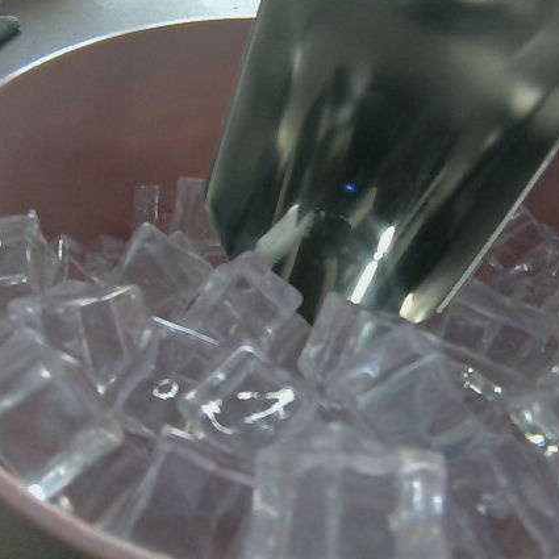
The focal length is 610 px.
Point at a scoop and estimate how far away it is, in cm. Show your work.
Position in the image: (422, 65)
Opposite edges: (244, 55), (555, 150)
Apparent size = sqrt((555 - 244)^2 + (150 - 55)^2) = 325 px
Actual size ≈ 8.6 cm
Depth = focal length * actual size / apparent size = 610 * 8.6 / 325 = 16.1 cm
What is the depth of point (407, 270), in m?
0.164
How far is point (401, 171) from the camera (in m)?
0.163
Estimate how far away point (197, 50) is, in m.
0.232
